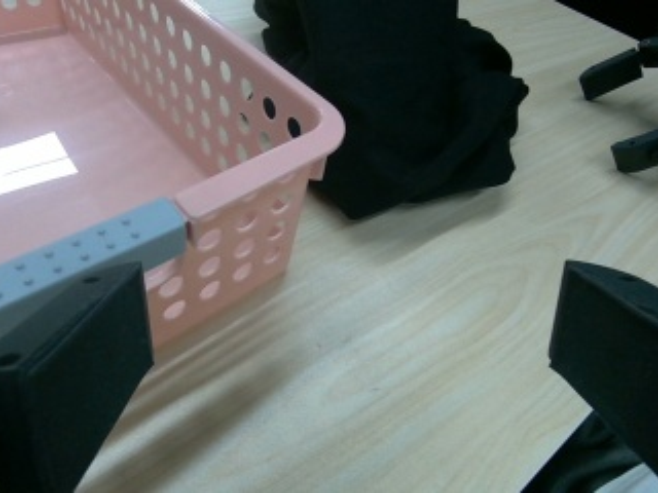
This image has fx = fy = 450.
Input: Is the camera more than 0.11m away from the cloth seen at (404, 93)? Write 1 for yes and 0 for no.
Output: 1
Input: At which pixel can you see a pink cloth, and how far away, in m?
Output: The camera can't see the pink cloth from here.
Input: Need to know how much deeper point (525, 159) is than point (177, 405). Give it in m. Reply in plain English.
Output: It's 0.140m deeper.
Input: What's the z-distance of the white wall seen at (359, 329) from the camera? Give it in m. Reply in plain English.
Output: I can't see the white wall here.
